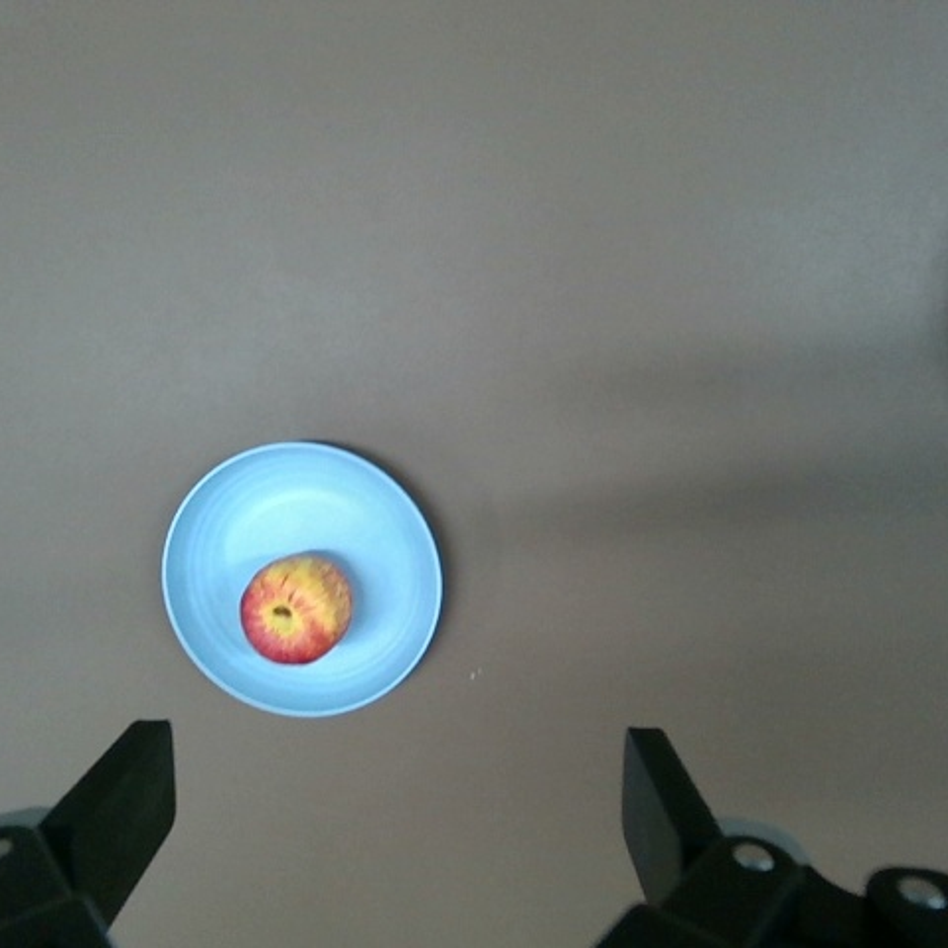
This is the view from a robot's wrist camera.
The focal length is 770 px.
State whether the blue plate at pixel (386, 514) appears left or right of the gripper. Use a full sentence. Relative to the gripper, the blue plate is on the left.
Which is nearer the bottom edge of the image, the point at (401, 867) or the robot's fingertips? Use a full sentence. The point at (401, 867) is closer to the bottom edge than the robot's fingertips.
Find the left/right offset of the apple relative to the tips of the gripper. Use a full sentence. Relative to the jaws, the side-to-side position of the apple is 90 mm to the left.
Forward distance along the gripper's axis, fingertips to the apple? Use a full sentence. To be level with the apple, the gripper must still advance 332 mm.
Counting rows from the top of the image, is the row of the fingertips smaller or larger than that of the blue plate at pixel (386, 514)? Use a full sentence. The row number is larger for the fingertips.
